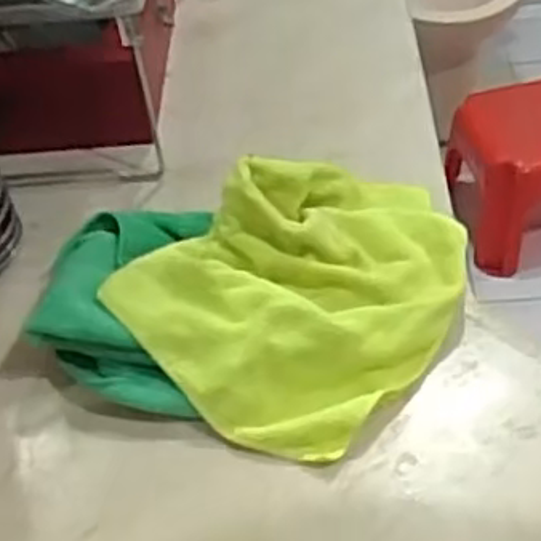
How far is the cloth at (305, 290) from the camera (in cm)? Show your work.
Opposite edges: (189, 402), (425, 191)
Real span ~ 20.6 cm
Apparent span = sqrt((425 - 189)**2 + (402 - 191)**2) = 317 px
Focal length ~ 980 px
Distance from the camera = focal length * real span / apparent span = 980 * 20.6 / 317 = 63.7 cm
